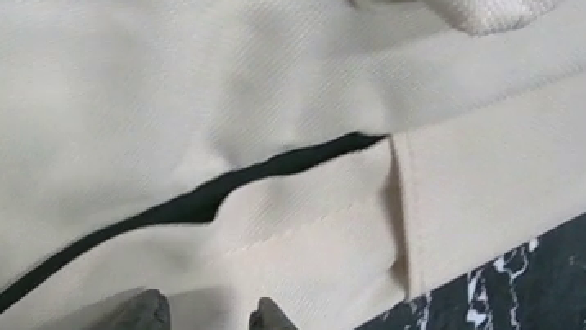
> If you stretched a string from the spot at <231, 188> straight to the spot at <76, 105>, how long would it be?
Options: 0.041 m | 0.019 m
0.041 m
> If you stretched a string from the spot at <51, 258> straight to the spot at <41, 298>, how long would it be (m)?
0.007 m
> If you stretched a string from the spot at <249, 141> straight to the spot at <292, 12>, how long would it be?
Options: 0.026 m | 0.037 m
0.026 m
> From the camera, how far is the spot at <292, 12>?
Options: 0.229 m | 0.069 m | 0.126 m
0.126 m
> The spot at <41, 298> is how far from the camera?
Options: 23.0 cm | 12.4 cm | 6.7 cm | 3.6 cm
12.4 cm
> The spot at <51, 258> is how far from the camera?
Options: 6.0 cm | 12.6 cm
12.6 cm
